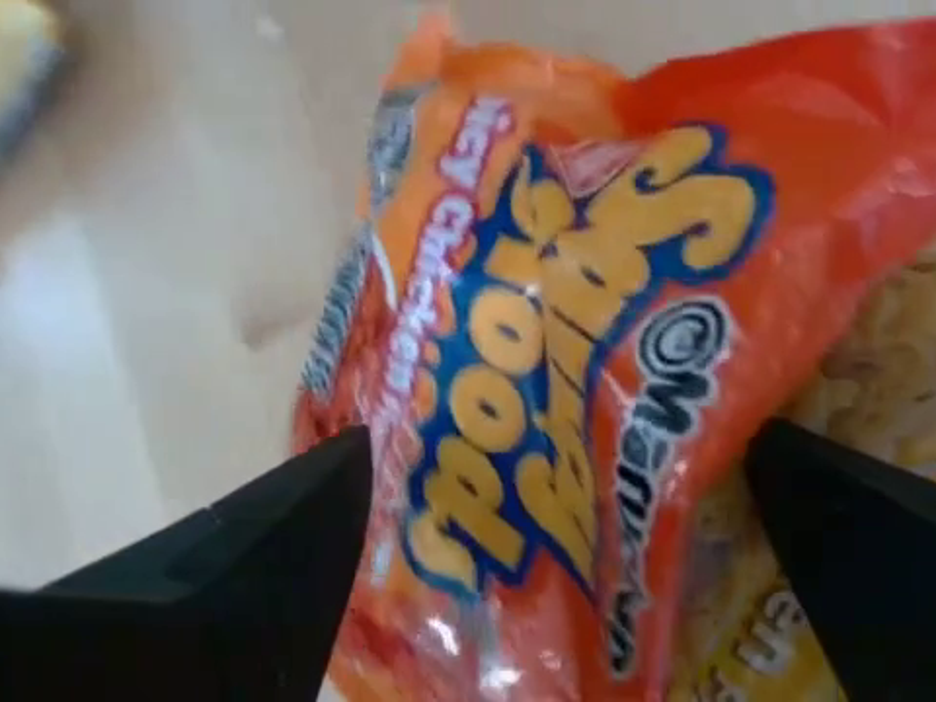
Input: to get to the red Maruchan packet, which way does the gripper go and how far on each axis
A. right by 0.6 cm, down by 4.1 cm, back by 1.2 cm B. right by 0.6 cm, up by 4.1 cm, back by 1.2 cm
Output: B. right by 0.6 cm, up by 4.1 cm, back by 1.2 cm
